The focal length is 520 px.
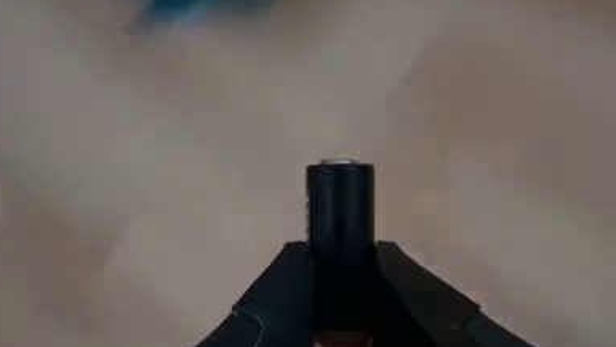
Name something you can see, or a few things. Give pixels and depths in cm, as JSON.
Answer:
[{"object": "single battery", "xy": [341, 224], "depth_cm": 9.7}]

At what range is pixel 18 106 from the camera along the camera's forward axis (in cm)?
31.4

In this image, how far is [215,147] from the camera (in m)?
0.281

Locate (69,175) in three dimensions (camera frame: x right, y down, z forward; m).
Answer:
(-0.145, 0.001, 0.309)

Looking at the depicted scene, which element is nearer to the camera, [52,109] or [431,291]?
[431,291]

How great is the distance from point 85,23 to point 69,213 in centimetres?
11.4

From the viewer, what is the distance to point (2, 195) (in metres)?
0.326

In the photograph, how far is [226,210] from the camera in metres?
0.284

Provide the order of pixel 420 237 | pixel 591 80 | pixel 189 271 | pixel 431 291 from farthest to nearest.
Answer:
pixel 189 271 > pixel 420 237 > pixel 591 80 > pixel 431 291

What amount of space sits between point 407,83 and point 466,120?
0.107ft

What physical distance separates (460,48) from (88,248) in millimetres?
239

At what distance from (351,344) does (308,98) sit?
0.598 ft

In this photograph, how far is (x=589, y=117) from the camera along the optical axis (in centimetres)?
23.0

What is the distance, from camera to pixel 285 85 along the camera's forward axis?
0.266 m

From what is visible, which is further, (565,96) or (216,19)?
(216,19)

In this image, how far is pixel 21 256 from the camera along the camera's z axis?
0.327 metres

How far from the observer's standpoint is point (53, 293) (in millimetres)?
324

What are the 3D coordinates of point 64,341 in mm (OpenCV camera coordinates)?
(-156, 108, 326)
